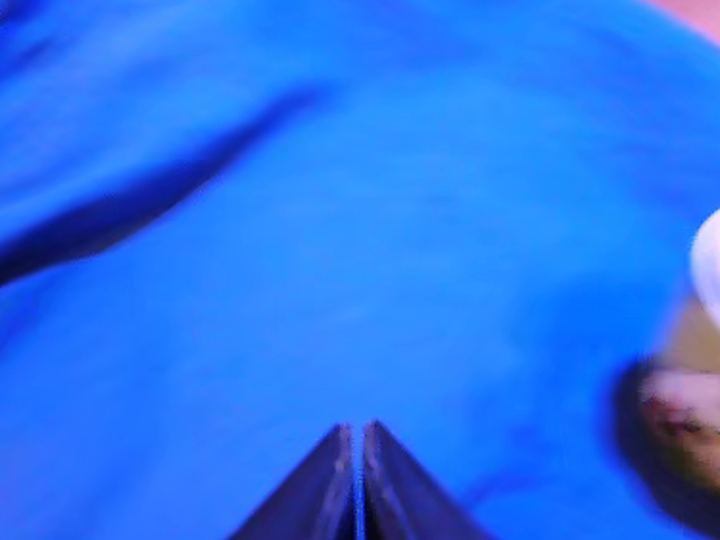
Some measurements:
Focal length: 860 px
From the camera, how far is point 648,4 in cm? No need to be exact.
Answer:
The depth is 44cm.
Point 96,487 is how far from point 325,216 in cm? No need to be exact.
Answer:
15cm or so.
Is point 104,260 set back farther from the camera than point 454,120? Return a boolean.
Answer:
false
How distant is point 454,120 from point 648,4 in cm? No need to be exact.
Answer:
~12cm
